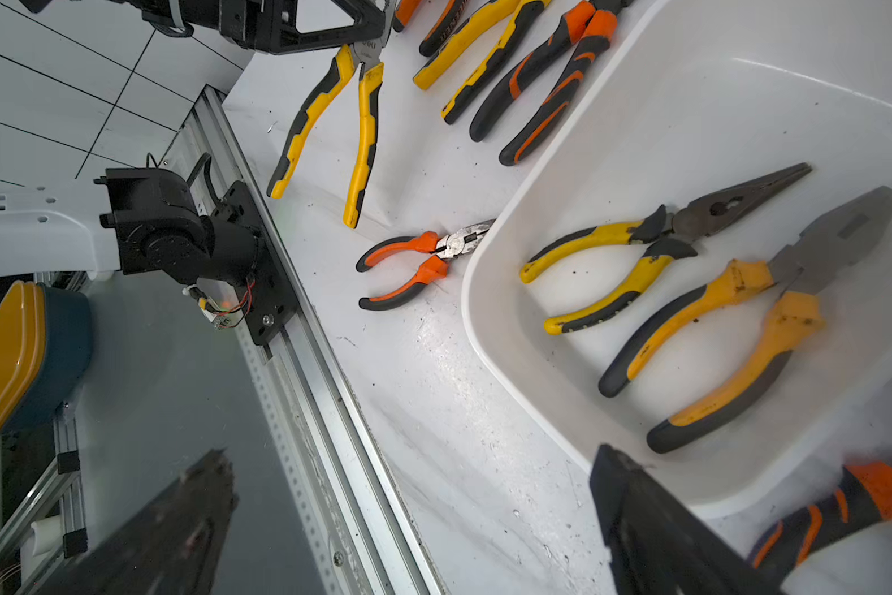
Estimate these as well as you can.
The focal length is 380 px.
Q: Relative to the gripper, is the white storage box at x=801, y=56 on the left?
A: No.
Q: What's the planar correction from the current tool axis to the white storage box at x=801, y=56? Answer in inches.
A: Right 8.5 in, up 3.4 in.
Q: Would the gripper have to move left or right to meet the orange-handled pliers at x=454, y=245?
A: Right.
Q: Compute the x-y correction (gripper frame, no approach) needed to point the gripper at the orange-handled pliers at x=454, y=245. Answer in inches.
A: Right 1.2 in, down 1.7 in.
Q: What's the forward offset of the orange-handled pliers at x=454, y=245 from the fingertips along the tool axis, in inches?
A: 8.6 in.
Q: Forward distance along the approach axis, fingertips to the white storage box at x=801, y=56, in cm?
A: 17.7 cm.
